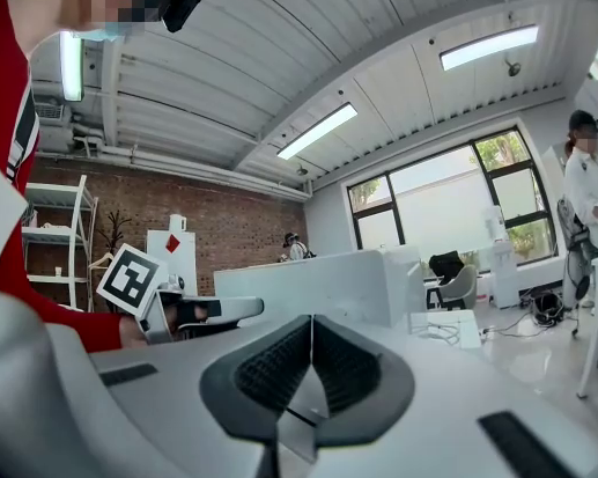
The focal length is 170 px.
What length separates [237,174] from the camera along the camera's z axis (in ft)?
8.793

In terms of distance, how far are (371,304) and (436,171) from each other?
3408 mm

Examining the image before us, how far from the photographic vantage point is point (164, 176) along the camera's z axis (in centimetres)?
220.0

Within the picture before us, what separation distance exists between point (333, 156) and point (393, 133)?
1134mm

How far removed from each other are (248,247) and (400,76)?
3297 millimetres

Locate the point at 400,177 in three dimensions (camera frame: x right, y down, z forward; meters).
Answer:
(1.884, -1.138, 2.829)

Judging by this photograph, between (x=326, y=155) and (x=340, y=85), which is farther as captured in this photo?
(x=326, y=155)

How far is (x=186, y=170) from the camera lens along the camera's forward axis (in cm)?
222.2

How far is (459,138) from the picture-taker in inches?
74.76

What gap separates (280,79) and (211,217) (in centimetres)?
214.8

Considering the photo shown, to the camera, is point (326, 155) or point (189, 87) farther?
point (326, 155)

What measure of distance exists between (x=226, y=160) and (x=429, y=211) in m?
3.598

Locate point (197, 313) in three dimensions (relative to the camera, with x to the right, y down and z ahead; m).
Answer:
(-0.113, 0.082, 0.173)

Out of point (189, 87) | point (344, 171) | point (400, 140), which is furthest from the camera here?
point (344, 171)

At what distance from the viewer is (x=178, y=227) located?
1843mm

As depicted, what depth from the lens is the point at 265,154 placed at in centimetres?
273.7

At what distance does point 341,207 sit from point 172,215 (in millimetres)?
2879

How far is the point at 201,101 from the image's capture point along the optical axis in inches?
61.61

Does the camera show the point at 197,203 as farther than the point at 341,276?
Yes

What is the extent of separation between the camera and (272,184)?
3.106m

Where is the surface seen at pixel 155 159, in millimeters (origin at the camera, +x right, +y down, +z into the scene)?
(-1901, -1017, 1833)

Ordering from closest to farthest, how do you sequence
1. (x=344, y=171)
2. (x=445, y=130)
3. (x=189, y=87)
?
1. (x=189, y=87)
2. (x=445, y=130)
3. (x=344, y=171)

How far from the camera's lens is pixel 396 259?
0.187 meters
